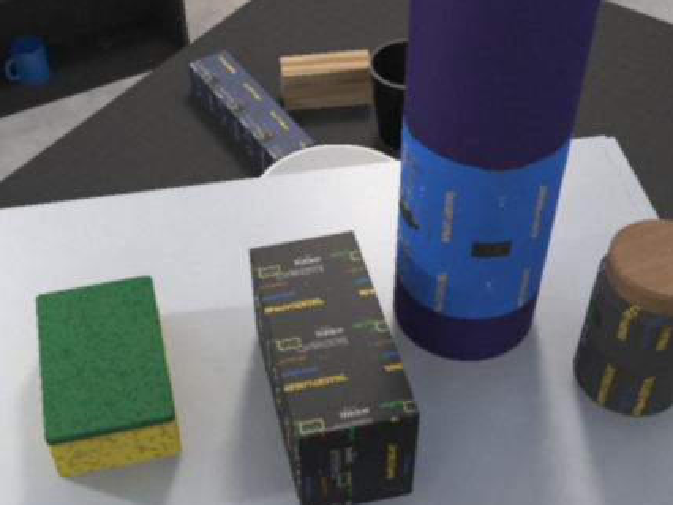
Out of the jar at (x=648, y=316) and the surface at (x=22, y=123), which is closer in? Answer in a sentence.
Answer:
The jar at (x=648, y=316) and the surface at (x=22, y=123) differ in depth, and the closer of them is the jar at (x=648, y=316).
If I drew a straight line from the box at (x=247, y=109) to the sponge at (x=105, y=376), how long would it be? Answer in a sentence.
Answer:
The distance from the box at (x=247, y=109) to the sponge at (x=105, y=376) is 57.4 centimeters.
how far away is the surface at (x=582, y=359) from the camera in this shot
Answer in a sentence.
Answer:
As far as I can tell, the surface at (x=582, y=359) is 59.5 centimeters from the camera.
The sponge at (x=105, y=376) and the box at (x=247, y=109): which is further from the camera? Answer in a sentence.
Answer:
Of the sponge at (x=105, y=376) and the box at (x=247, y=109), the more distant from the viewpoint is the box.
